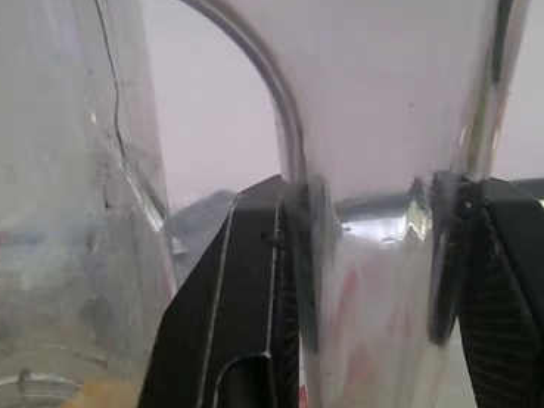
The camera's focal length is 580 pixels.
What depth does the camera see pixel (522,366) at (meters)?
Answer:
That's 0.064 m.
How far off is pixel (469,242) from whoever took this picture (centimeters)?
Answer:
About 7.5 cm.
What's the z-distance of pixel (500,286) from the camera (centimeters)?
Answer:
6.9 cm from the camera.
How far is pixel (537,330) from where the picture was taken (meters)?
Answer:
Its depth is about 0.062 m.
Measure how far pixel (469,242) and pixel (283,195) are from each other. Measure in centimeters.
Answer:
My estimate is 2.6 cm.
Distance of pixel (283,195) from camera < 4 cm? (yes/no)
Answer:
no
